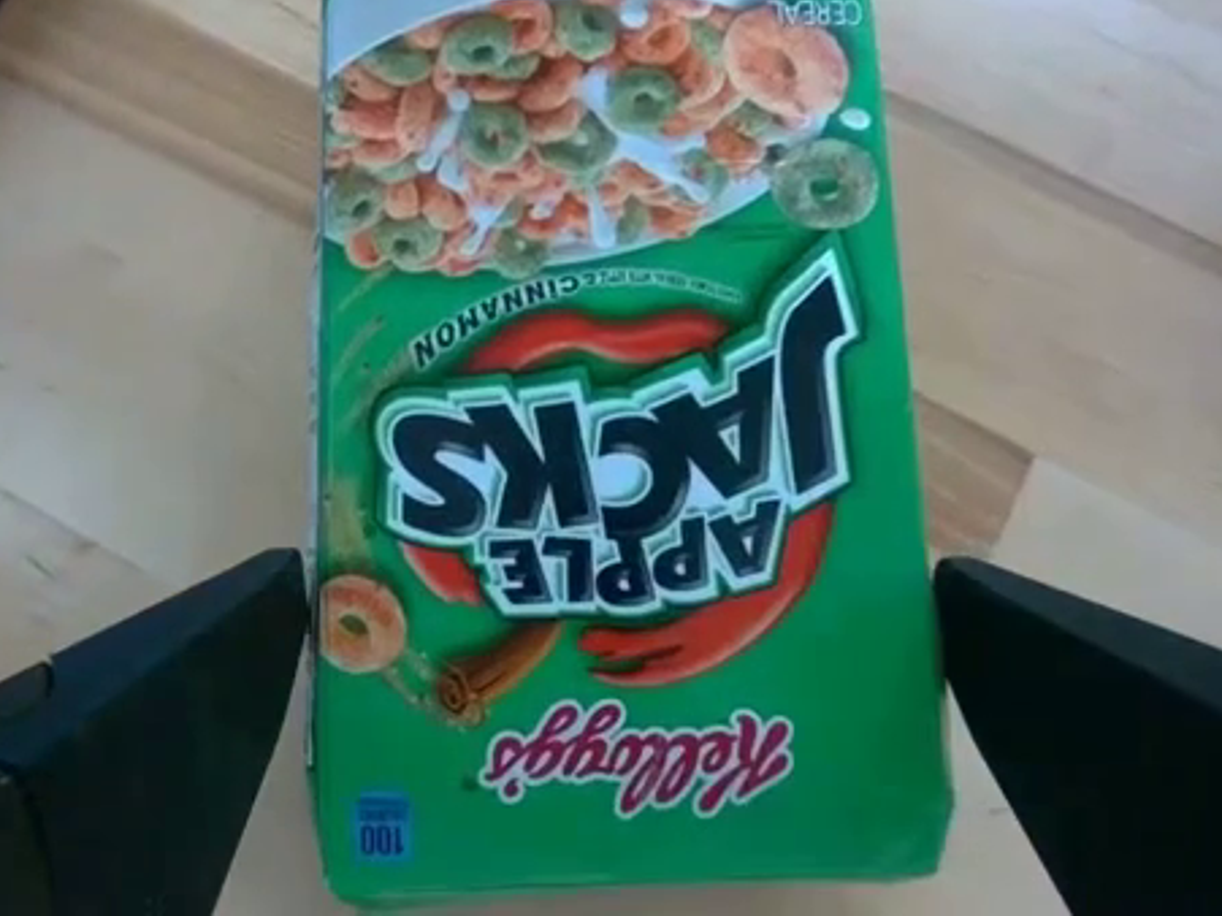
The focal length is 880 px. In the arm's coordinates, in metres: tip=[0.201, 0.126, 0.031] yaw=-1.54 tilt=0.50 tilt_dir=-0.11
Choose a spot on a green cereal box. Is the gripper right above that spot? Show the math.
Green cereal box: at (627, 684)
Where the gripper would land: (622, 589)
Error right in the picture ≈ 0.000 m
Error up in the picture ≈ -0.010 m
Picture right, in the arm's axes = (cos(yaw), sin(yaw)) = (cos(-1.54), sin(-1.54)) = (0.031, -1.000)
Picture up, in the arm's axes = (-sin(yaw), cos(yaw)) = (1.000, 0.031)
Move = error right × picture right + error up × picture up = 0.000 × (0.031, -1.000) + (-0.010) × (1.000, 0.031) = (-0.010, 0.000) m
New position = tip + move = (0.201, 0.126) + (-0.010, 0.000) = (0.191, 0.126) m
Length of the move = √((-0.010)² + 0.000²) = 0.010 m
Lined up (within 0.02 m)? 0.010 < 0.02, so yes
